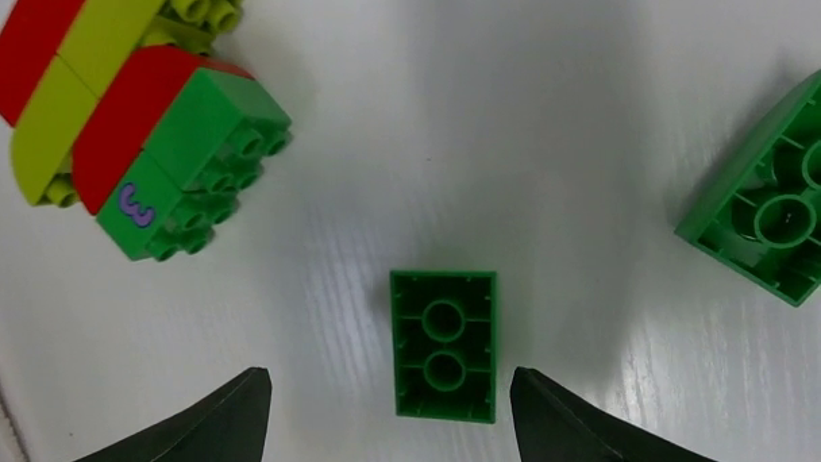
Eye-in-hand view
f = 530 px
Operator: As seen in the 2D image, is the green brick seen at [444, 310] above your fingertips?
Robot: Yes.
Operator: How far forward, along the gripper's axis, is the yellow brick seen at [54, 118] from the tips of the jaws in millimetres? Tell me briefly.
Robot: 73 mm along the approach axis.
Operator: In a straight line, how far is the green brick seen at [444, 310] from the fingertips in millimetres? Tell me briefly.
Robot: About 31 mm from the green brick seen at [444, 310].
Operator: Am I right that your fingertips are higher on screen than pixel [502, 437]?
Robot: Yes.
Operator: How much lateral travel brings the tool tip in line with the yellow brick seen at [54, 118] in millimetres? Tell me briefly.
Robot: Approximately 105 mm to the left.
